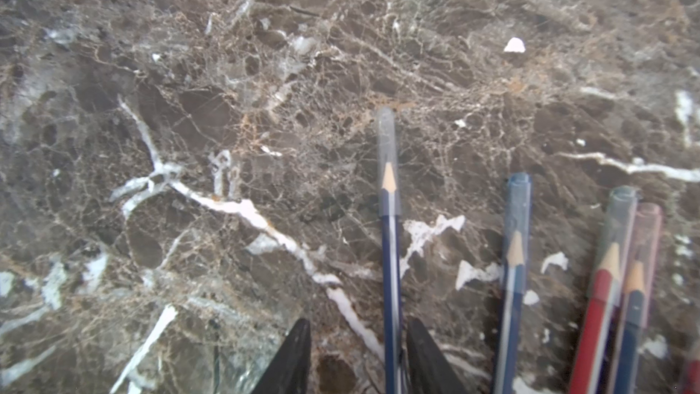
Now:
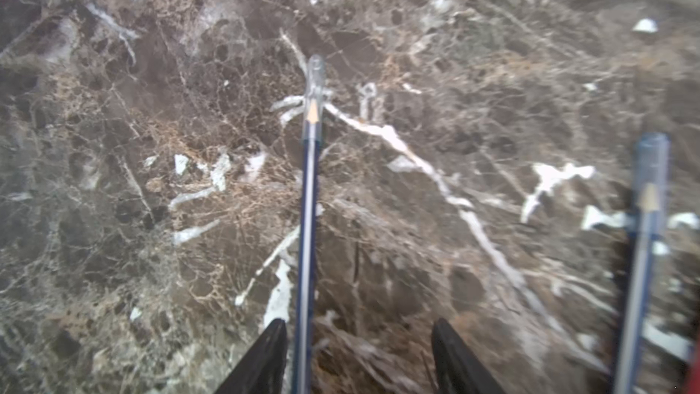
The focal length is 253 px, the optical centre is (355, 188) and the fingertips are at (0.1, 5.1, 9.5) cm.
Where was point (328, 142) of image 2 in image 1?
[179, 229]
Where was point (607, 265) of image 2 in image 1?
[480, 326]
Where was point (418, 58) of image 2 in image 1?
[277, 114]
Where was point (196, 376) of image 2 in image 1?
out of view
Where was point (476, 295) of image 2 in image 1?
[347, 385]
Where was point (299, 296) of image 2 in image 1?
out of view
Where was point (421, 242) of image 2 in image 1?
[286, 333]
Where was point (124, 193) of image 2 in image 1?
out of view
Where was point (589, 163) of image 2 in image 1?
[460, 213]
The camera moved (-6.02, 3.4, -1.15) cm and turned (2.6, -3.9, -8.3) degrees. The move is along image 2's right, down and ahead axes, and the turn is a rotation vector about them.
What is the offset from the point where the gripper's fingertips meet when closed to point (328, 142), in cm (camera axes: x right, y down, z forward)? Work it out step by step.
Same point in image 1: (179, 229)
Lens distortion: small
Without the rotation = (179, 229) rotated by (-2.6, 3.9, 8.3) degrees = (198, 215)
Parallax in x = 198 - 328 = -130 px
Pixels from centre = 198 - 355 = -157 px
Depth = (focal length * move right - pixels from centre * move ahead) / parallax = (253 * (-6.02) - (-157) * (-1.15)) / (-130) = (-1523.06 - 180.55) / (-130) = -1703.61 / (-130) = 13.1 cm
Right of the camera: about -1.4 cm
Down from the camera: about -2.2 cm
Offset = (right, down, depth) - fingertips = (-1.4, -2.2, 13.1) - (0.1, 5.1, 9.5) = (-1.5, -7.3, 3.6) cm
If I closed now, would that point be between the fingertips? no
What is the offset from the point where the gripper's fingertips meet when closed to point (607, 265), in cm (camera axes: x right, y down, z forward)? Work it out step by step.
Same point in image 1: (480, 326)
Lens distortion: small
Without the rotation = (480, 326) rotated by (-2.6, 3.9, 8.3) degrees = (482, 366)
Parallax in x = 482 - 607 = -125 px
Pixels from centre = 482 - 355 = 127 px
Depth = (focal length * move right - pixels from centre * move ahead) / parallax = (253 * (-6.02) - 127 * (-1.15)) / (-125) = (-1523.06 - (-146.05)) / (-125) = -1377.01 / (-125) = 11.0 cm
Right of the camera: about 11.0 cm
Down from the camera: about 3.1 cm
Offset = (right, down, depth) - fingertips = (11.0, 3.1, 11.0) - (0.1, 5.1, 9.5) = (10.9, -2.0, 1.5) cm
If I closed now, would that point be between the fingertips? no
